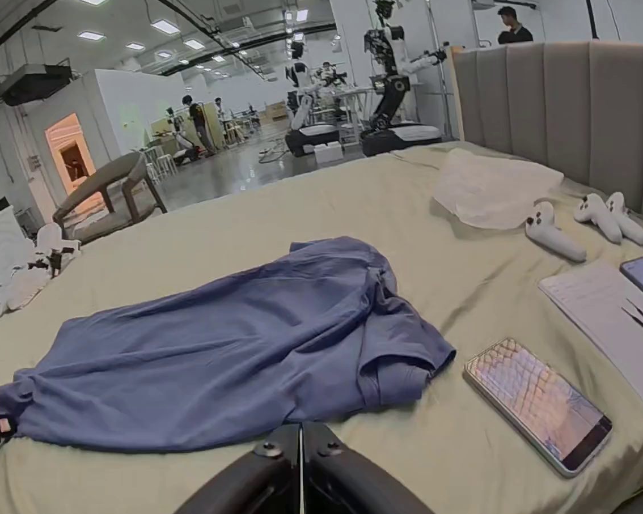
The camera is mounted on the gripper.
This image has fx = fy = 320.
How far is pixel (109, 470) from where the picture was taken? 241 millimetres
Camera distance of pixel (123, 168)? 1736 millimetres
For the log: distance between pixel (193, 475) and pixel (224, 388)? 102 millimetres
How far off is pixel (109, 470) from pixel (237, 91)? 8130 millimetres
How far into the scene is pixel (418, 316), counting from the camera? 351 millimetres
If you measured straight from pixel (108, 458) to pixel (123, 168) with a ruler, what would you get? 1958 millimetres
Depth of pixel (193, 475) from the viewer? 236 millimetres
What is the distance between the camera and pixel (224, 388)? 317 millimetres
